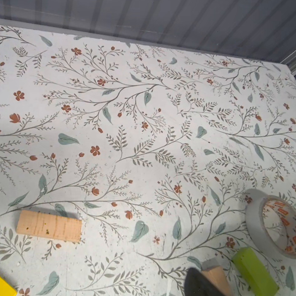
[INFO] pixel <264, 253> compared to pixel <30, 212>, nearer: pixel <30, 212>
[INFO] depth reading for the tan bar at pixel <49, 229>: 225mm
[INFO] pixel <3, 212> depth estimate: 219mm
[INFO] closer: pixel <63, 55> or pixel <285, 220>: pixel <63, 55>
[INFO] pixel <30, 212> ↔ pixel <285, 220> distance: 421mm
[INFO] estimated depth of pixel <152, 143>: 376mm
